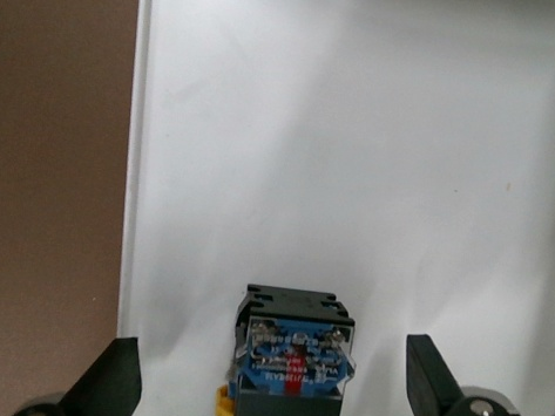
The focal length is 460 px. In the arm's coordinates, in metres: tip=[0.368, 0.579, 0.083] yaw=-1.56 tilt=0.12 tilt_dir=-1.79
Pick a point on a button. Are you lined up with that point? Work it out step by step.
Button: pixel (291, 367)
Where the gripper would land: (273, 345)
Error right in the picture ≈ 0.004 m
Error up in the picture ≈ 0.006 m (measured in the arm's xy plane; from this camera angle, the point appears below the landing spot)
Picture right, in the arm's axes = (cos(yaw), sin(yaw)) = (cos(-1.56), sin(-1.56)) = (0.011, -1.000)
Picture up, in the arm's axes = (-sin(yaw), cos(yaw)) = (1.000, 0.011)
Move = error right × picture right + error up × picture up = 0.004 × (0.011, -1.000) + 0.006 × (1.000, 0.011) = (0.006, -0.004) m
Goal = tip + move = (0.368, 0.579) + (0.006, -0.004) = (0.374, 0.575) m
Distance to move = √(0.006² + (-0.004)²) = 0.007 m
Lined up (within 0.02 m)? 0.007 < 0.02, so yes
